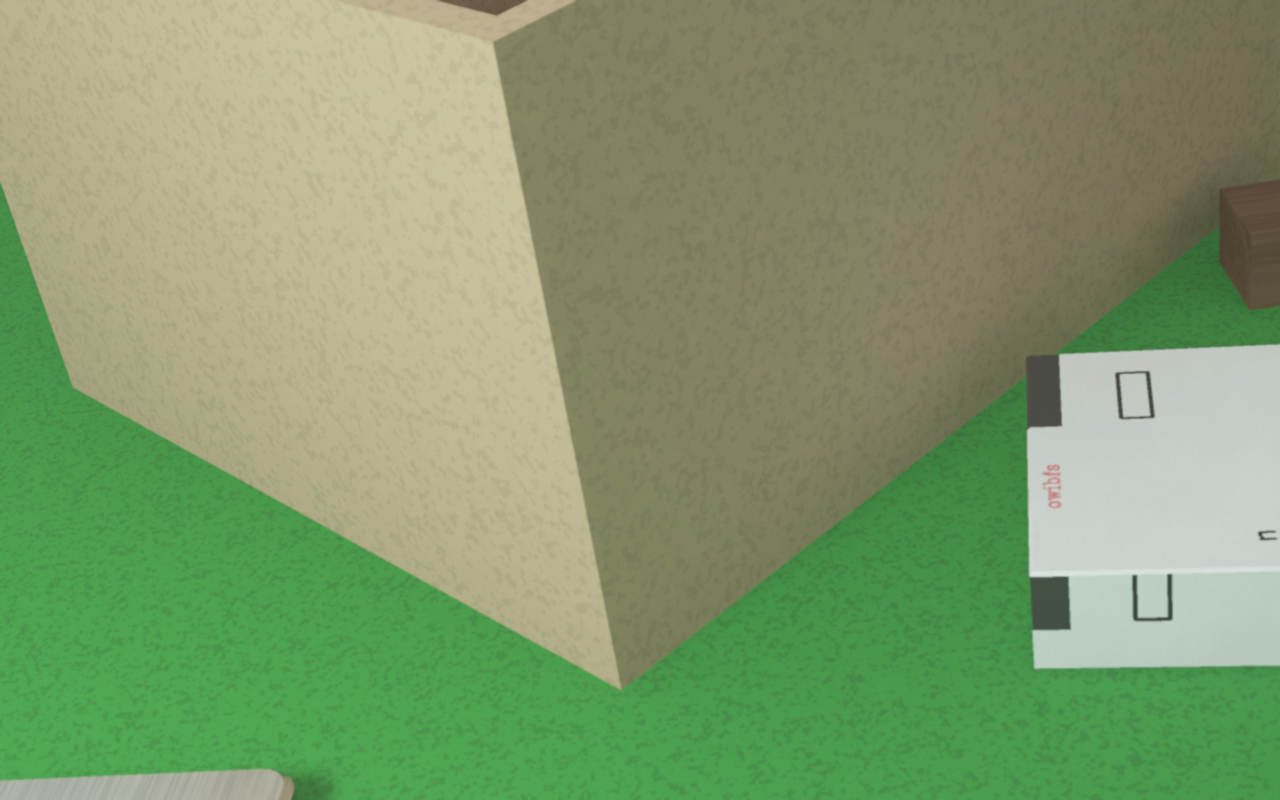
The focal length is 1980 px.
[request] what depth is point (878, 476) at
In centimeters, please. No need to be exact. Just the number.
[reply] 54
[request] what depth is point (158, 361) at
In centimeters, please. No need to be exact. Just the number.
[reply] 59
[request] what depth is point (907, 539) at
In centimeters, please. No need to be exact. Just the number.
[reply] 52
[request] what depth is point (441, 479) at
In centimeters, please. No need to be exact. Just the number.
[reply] 50
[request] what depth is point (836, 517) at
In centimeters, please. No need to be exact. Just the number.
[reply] 53
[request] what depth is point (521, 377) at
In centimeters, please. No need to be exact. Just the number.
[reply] 45
